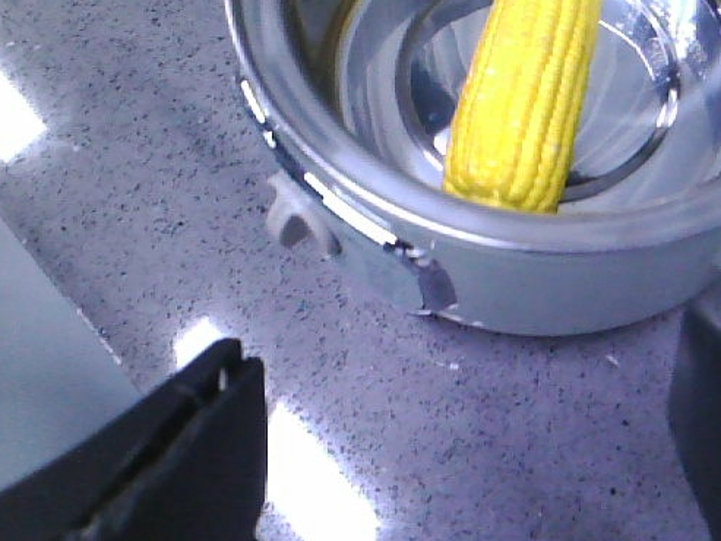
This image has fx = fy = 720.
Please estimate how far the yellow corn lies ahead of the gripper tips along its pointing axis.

19.8 cm

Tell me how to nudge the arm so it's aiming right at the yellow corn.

Right by 3.1 cm and up by 1.9 cm

